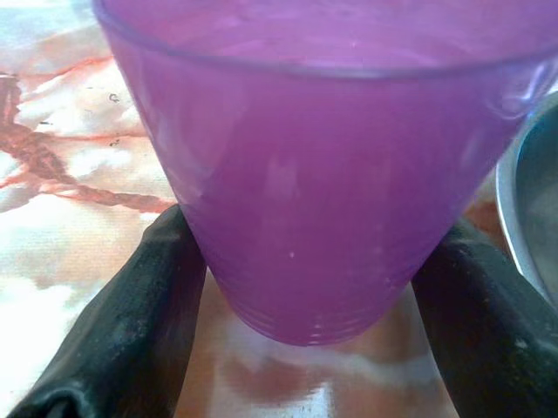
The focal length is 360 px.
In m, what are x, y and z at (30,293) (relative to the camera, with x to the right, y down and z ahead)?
(-0.073, 0.026, 0.103)

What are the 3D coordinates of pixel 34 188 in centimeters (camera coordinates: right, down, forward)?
(-9.2, -0.6, 13.1)

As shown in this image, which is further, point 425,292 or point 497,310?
point 425,292

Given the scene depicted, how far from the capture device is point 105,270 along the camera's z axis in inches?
4.28

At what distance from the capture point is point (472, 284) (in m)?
0.063

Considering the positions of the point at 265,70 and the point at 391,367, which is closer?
the point at 265,70

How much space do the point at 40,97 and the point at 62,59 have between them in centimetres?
3.9

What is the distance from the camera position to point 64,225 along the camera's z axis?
12.0 cm

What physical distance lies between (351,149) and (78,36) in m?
0.230

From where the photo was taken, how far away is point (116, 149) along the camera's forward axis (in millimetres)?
146

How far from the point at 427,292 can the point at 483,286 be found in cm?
2.2

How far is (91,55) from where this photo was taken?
199 millimetres

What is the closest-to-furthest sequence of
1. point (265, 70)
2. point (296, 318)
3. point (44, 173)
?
point (265, 70)
point (296, 318)
point (44, 173)

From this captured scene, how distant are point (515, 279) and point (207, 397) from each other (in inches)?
2.86

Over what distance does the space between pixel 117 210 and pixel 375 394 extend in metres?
0.100

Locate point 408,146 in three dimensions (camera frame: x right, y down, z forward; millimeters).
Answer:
(20, -9, 55)

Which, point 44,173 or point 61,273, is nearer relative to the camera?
point 61,273

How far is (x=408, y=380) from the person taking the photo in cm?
8.9

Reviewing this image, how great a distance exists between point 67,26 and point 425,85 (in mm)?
251

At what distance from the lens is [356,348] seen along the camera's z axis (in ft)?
0.310

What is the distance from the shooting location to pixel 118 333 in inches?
2.14

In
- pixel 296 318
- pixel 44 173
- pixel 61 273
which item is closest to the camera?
pixel 296 318

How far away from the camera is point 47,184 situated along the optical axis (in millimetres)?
133
